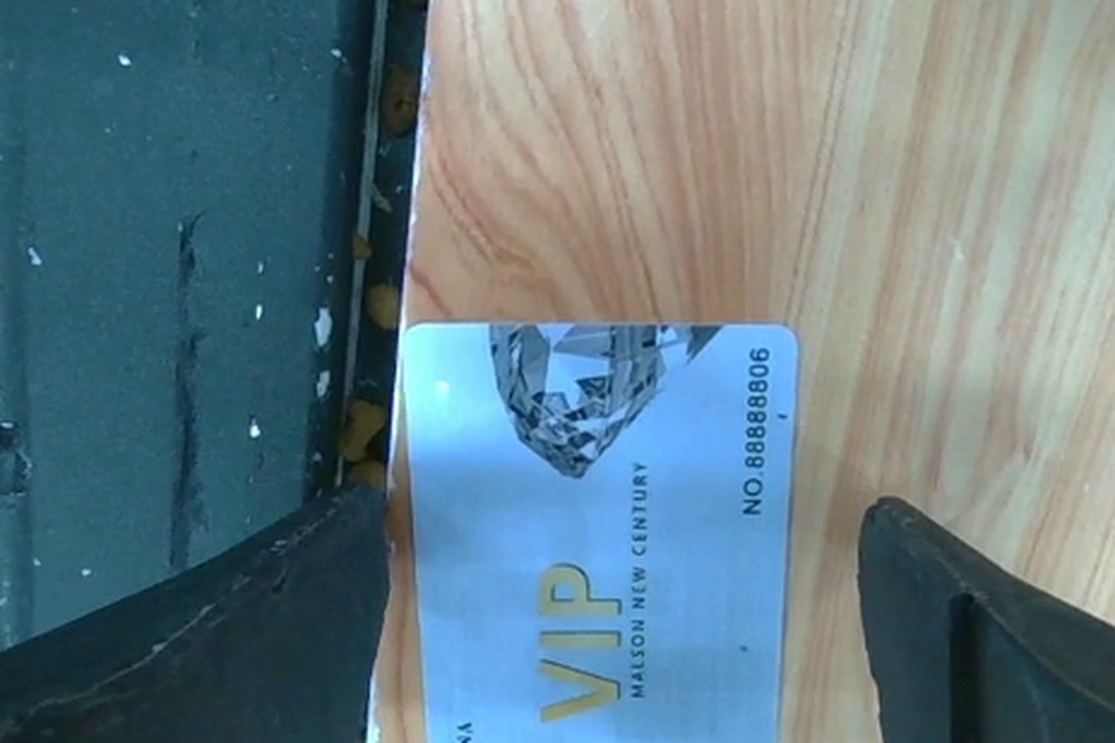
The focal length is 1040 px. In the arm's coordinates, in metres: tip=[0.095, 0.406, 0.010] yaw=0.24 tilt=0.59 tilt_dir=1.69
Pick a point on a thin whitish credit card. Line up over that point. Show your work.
Thin whitish credit card: at (599, 434)
Going straight down, the gripper lands at: (621, 510)
Error right in the picture ≈ -0.003 m
Error up in the picture ≈ 0.012 m
Picture right, in the arm's axes = (cos(yaw), sin(yaw)) = (cos(0.24), sin(0.24)) = (0.971, 0.238)
Picture up, in the arm's axes = (-sin(yaw), cos(yaw)) = (-0.238, 0.971)
Move = error right · picture right + error up · picture up = -0.003 · (0.971, 0.238) + 0.012 · (-0.238, 0.971) = (-0.006, 0.011) m
Target = tip + move = (0.095, 0.406) + (-0.006, 0.011) = (0.089, 0.417) m
Distance to move = √((-0.006)² + 0.011²) = 0.013 m
Lined up before moving (within 0.02 m)? 0.013 < 0.02, so yes
